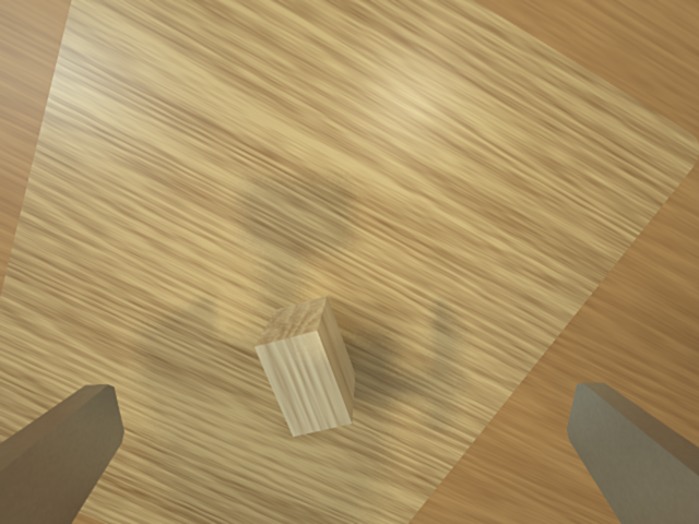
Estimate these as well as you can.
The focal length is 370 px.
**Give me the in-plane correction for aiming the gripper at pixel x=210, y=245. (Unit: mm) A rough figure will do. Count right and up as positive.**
-75, 0

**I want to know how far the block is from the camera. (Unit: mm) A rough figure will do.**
178

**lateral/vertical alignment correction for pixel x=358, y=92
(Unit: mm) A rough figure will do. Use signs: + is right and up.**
6, 77

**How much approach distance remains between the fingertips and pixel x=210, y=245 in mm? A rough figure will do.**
132

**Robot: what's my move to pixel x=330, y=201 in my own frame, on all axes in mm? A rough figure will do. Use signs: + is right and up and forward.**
-8, 25, 128

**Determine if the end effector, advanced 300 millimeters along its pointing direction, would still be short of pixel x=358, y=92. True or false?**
False

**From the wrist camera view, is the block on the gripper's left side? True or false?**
True

